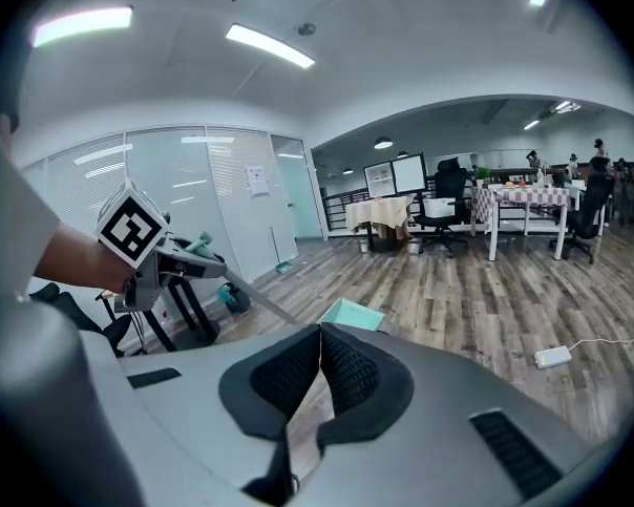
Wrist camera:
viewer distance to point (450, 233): 6.5 ft.
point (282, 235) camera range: 9.0 ft.
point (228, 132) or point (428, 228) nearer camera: Point (228, 132).
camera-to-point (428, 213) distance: 5.5 ft.
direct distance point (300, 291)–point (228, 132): 8.2 ft.
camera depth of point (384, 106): 6.3 ft.
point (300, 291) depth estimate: 5.7 ft.
